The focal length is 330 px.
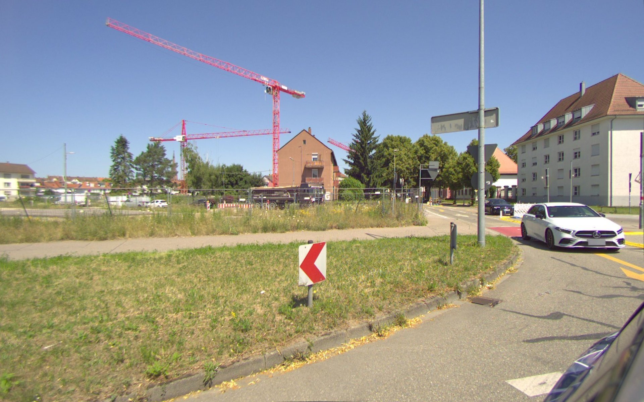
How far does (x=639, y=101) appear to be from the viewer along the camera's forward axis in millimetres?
42848

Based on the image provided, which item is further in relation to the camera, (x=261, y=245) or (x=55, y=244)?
(x=55, y=244)

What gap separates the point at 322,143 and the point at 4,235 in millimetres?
48990

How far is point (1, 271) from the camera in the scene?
23.1 ft

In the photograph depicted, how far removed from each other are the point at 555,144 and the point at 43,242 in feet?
222

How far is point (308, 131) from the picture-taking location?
2298 inches

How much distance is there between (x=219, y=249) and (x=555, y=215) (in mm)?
10494

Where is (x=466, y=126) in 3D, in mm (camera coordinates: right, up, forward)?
(4754, 2180, 10613)

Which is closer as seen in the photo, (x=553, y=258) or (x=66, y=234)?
(x=553, y=258)

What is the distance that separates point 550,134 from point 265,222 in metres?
61.5

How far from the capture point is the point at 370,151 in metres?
67.2

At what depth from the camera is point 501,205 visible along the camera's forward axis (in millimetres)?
28798

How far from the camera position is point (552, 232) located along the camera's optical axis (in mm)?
10632

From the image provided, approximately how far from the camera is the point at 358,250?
9.08 metres

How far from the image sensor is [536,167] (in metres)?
62.2

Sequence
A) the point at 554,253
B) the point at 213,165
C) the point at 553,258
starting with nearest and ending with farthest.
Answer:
the point at 553,258 < the point at 554,253 < the point at 213,165

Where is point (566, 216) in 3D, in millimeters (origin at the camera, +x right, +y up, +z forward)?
(7715, -582, 10351)

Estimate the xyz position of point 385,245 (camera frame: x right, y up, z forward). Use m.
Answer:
(1.89, -1.30, 9.32)

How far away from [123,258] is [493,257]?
29.6 feet

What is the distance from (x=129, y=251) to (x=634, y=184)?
55.9m

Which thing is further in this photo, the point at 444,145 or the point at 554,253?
the point at 444,145

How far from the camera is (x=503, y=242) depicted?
33.4 feet

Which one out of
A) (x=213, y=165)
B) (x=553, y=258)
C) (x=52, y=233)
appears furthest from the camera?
(x=213, y=165)
